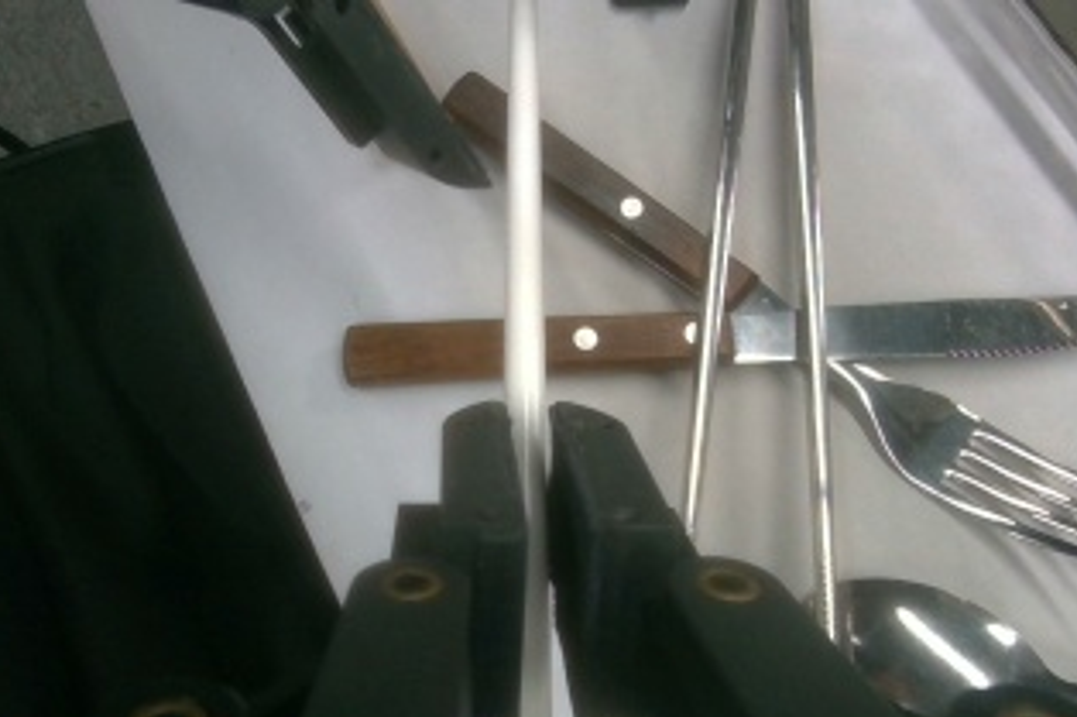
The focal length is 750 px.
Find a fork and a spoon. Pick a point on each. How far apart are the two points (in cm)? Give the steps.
Fork: at (965, 464), depth ≈ 18.3 cm
Spoon: at (934, 650), depth ≈ 17.2 cm
Gap in the image plane ≈ 4.5 cm
Depth gap = 18.3 - 17.2 = 1.1 cm
Total distance = √(gap in the image plane² + depth gap²) = √(4.5² + 1.1²) = 4.6 cm
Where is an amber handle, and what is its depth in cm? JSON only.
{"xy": [396, 351], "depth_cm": 19.0}
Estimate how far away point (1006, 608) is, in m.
0.178
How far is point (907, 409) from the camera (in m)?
0.187
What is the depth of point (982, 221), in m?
0.199
